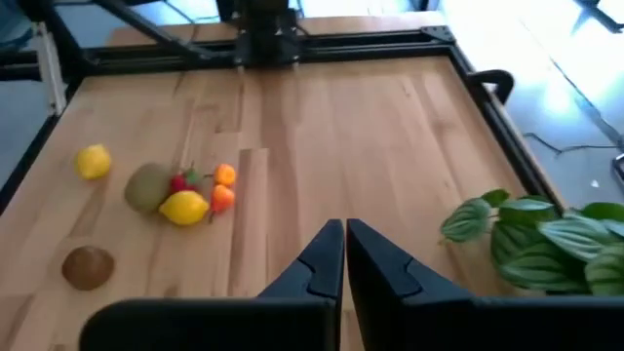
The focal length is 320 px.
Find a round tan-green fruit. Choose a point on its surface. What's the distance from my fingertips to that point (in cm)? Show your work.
Where the fingertips would meet: pixel (348, 228), depth ≈ 10.9 cm
Round tan-green fruit: pixel (146, 193), depth ≈ 39.5 cm
Ahead = object depth - fingertip depth = 39.5 - 10.9 = 28.6 cm
Right of the fingertips ≈ -22.6 cm
Down from the fingertips ≈ 0.5 cm
Straight-line distance = sqrt(ahead^2 + right^2 + down^2) = sqrt(28.6^2 + (-22.6)^2 + 0.5^2) = 36.5 cm
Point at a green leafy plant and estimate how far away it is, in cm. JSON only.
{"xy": [556, 252], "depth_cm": 26.6}
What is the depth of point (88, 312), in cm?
34.5
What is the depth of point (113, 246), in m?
0.392
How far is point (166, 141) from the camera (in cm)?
50.1
